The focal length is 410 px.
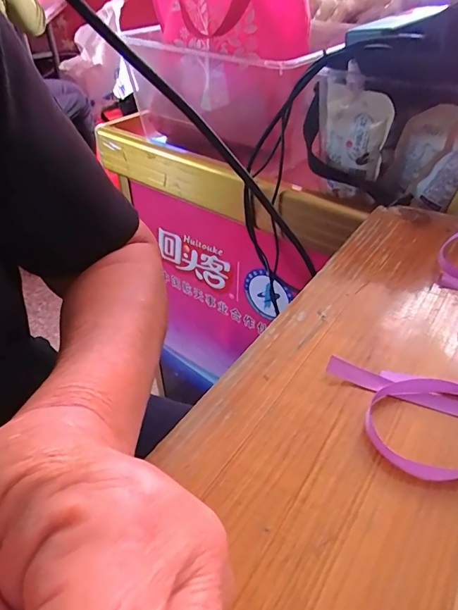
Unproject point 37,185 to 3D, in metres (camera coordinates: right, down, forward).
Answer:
(-0.107, -0.067, 0.230)

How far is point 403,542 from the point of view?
171mm

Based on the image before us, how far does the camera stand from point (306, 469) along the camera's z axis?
0.197 meters

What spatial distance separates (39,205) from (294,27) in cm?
48.1

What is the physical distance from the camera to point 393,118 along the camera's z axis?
1.405ft

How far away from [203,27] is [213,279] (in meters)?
0.352

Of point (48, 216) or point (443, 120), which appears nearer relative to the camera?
point (48, 216)

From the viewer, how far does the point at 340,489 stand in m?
0.188

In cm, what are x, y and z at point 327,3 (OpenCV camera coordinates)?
(16.7, -51.1, 69.3)

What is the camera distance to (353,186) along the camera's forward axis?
48.2 cm

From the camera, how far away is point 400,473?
19.6cm

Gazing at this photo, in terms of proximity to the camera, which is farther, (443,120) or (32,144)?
(443,120)

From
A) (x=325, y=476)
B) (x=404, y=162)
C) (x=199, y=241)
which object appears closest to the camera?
(x=325, y=476)

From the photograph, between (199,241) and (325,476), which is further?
(199,241)

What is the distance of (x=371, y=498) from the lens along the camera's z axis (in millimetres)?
186

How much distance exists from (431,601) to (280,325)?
16.6cm

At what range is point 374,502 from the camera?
18.4 centimetres

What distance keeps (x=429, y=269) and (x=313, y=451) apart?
0.639 feet

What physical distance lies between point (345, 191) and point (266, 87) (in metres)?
0.157

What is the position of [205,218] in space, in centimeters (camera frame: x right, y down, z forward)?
(-3.7, -13.4, 63.6)

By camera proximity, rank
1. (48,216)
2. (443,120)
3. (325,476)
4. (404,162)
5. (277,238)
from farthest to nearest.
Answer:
(277,238) > (404,162) > (443,120) > (48,216) > (325,476)

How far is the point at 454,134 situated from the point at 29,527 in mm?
453

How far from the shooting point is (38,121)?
0.222 meters
